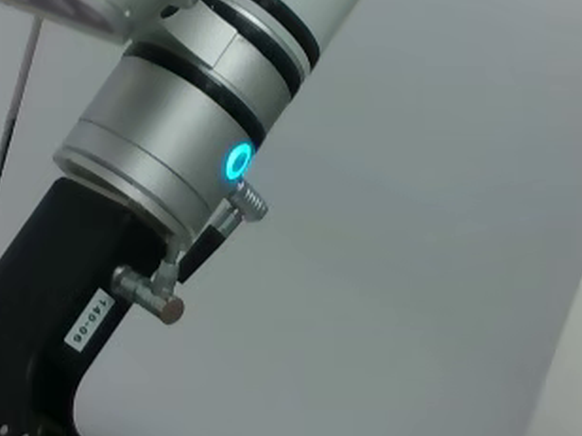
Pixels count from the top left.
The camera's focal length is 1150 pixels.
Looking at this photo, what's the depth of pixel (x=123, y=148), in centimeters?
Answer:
roughly 35.3 centimeters
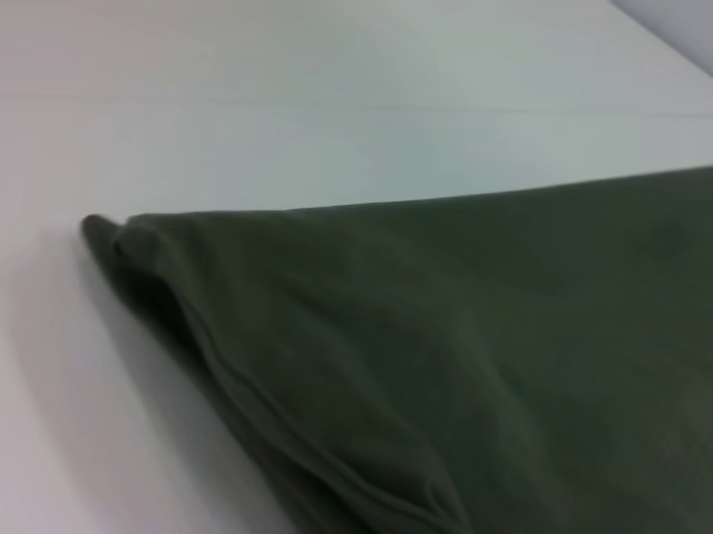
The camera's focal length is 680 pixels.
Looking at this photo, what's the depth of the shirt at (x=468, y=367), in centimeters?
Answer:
roughly 30.0 centimeters
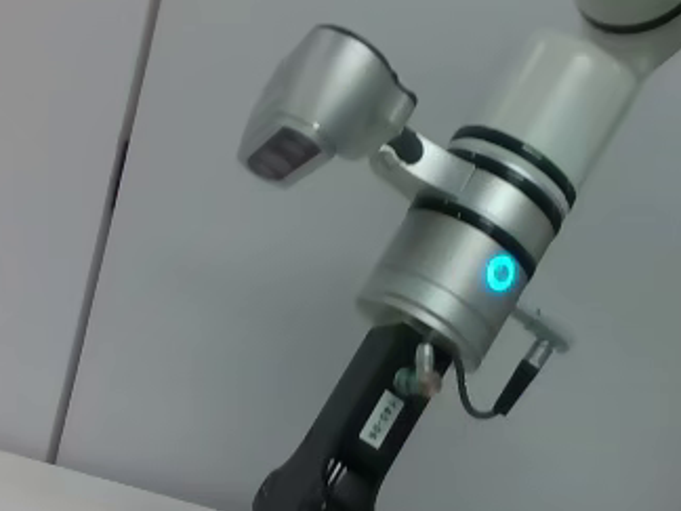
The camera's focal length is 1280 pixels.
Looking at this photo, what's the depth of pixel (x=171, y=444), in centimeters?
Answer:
roughly 78.8 centimeters
